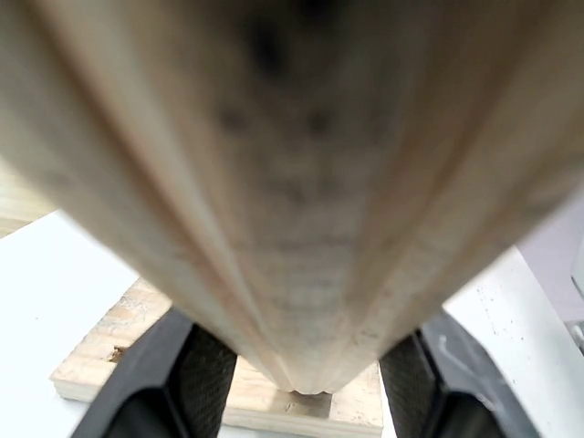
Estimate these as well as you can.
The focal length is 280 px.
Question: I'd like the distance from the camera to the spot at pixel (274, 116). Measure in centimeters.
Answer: 2.9 cm.

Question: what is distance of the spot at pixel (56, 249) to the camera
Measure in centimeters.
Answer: Maybe 32.8 cm.

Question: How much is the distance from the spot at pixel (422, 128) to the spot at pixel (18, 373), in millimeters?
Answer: approx 315 mm

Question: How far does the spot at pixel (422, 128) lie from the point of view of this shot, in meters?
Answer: Maybe 0.030 m.

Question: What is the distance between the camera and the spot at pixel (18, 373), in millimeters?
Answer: The spot at pixel (18, 373) sits about 209 mm away.

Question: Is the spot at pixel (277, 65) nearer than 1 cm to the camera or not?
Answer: No

